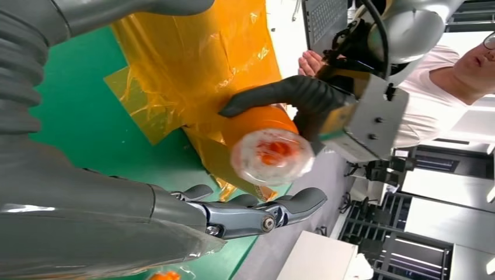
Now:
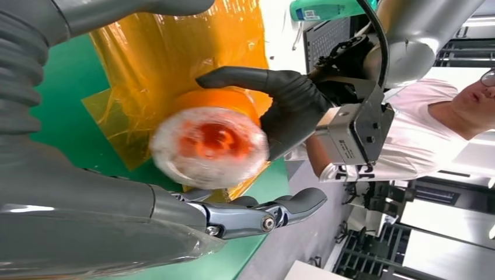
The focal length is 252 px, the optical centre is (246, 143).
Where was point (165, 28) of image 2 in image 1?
hidden
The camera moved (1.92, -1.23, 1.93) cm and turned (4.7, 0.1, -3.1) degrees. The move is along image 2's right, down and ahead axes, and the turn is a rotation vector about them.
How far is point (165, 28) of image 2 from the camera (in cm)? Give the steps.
Match in image 1: hidden, so can't triangulate
Depth ~ 32.5 cm
